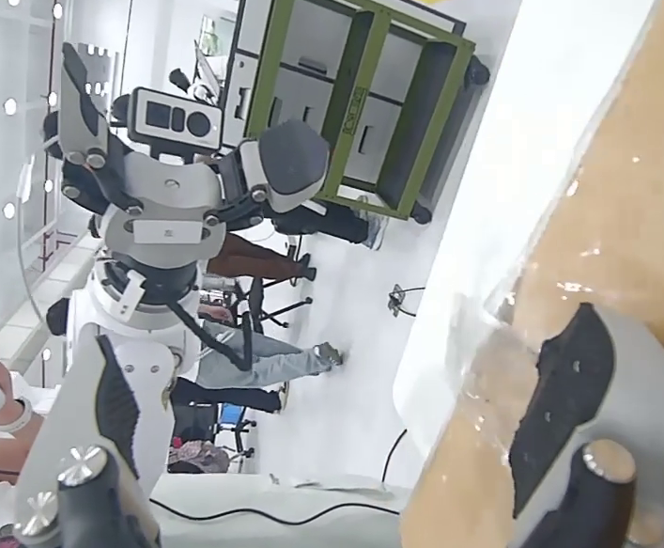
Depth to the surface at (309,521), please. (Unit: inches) Approx. 25.0 in
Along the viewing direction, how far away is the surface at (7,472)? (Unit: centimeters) Approx. 60.7 cm
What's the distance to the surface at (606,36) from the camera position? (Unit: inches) Approx. 13.2 in
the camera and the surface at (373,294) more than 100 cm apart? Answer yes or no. Yes
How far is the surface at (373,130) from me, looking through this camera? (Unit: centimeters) Approx. 169.7 cm
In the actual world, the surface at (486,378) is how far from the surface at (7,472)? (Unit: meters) Approx. 0.731 m
